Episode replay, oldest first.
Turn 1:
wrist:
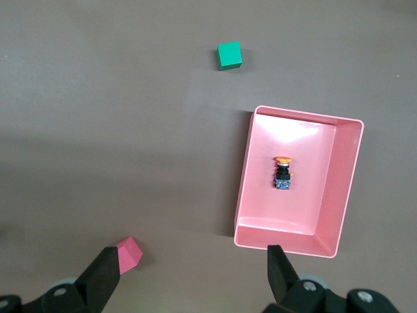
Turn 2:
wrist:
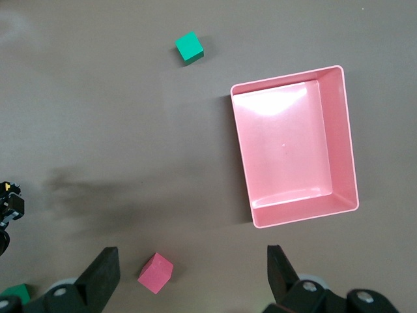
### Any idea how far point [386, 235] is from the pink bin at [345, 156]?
28.8 centimetres

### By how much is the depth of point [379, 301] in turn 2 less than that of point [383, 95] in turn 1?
53.7 centimetres

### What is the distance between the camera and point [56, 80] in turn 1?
62.8 centimetres

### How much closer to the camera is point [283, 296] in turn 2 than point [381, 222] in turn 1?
55.7 centimetres

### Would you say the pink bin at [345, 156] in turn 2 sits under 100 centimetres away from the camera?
Yes

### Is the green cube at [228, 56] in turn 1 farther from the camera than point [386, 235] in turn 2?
No

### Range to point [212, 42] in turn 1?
61.5 centimetres

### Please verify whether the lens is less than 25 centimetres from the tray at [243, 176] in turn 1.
No

